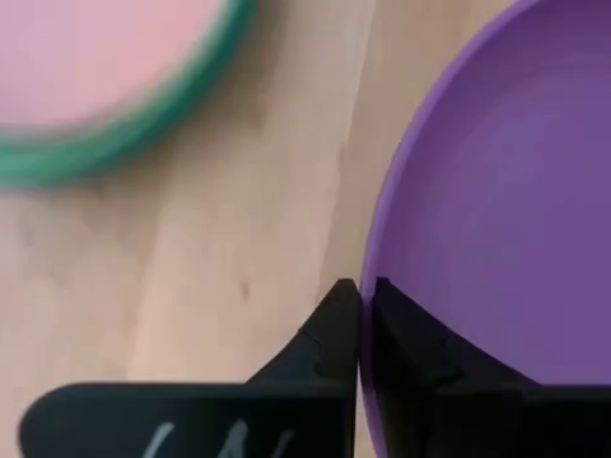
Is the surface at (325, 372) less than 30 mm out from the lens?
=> no
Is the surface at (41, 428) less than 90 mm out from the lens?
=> yes
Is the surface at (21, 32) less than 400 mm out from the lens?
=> yes
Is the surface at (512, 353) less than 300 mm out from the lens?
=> yes
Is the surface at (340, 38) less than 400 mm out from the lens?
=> yes
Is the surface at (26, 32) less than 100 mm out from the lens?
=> no
